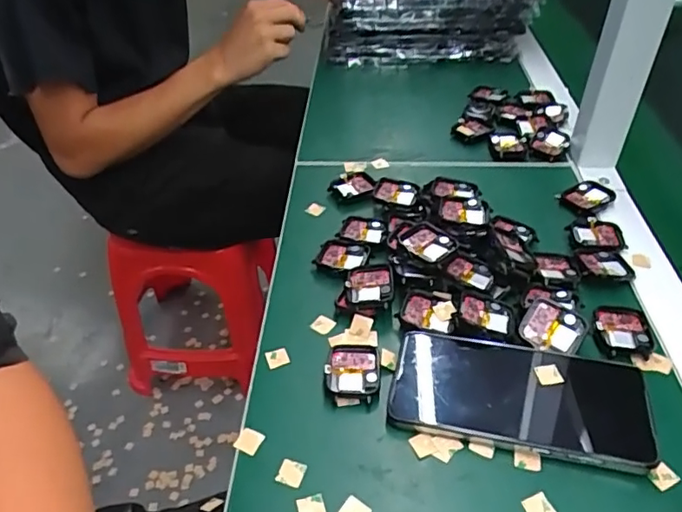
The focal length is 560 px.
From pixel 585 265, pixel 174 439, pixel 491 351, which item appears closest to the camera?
pixel 491 351

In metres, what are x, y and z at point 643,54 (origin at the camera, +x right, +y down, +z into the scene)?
(0.278, -0.186, 0.514)

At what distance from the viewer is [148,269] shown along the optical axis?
103.6 centimetres

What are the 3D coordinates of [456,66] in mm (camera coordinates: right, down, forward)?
(172, -281, 828)

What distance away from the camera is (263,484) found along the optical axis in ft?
1.11

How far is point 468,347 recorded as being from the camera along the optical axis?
0.41 metres

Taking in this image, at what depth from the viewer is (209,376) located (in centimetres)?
120.0

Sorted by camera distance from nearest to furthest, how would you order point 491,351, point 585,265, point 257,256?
point 491,351, point 585,265, point 257,256

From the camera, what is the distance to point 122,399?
4.066 feet

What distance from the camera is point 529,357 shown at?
394 millimetres

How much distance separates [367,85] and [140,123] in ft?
1.09

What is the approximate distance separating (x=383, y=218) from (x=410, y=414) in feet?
0.69

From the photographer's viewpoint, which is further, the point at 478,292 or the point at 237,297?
the point at 237,297

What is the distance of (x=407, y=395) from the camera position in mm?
377

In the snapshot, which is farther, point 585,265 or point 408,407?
point 585,265

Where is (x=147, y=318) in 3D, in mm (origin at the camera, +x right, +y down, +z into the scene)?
(-515, 166, 1492)

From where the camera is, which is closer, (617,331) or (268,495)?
(268,495)

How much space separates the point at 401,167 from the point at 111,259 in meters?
0.70

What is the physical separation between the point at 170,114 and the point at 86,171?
0.15 meters

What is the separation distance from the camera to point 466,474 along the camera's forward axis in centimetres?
34.2

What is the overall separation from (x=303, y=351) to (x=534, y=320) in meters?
0.17

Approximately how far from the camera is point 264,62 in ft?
2.46

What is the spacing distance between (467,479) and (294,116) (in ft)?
2.40
